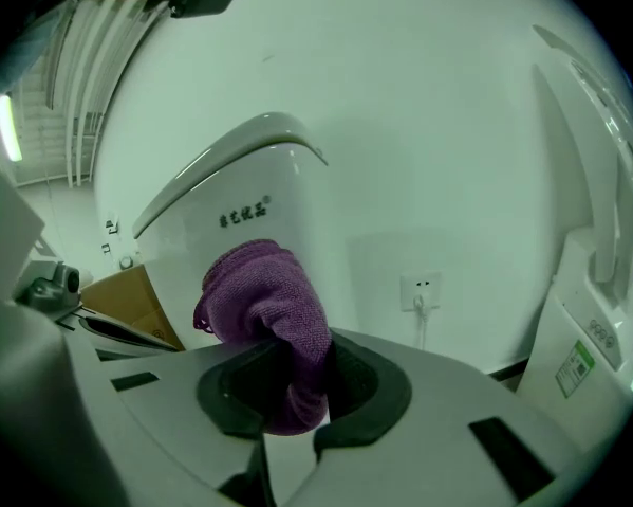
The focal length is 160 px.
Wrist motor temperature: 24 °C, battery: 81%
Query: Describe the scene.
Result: A gripper holds a bunched-up purple cloth in front of a glossy white fixture that looks like a toilet, with dark lettering on it. Behind it is a pale wall with a socket, and another white fixture stands on the right. A brown cardboard box is on the left.
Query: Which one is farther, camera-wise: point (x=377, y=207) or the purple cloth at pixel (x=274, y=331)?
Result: point (x=377, y=207)
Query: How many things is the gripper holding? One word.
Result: One
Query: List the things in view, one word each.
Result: Cloth, gripper, toilet, socket, box, wall
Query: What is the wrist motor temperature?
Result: 24 °C
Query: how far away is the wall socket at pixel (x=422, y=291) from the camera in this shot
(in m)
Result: 0.291
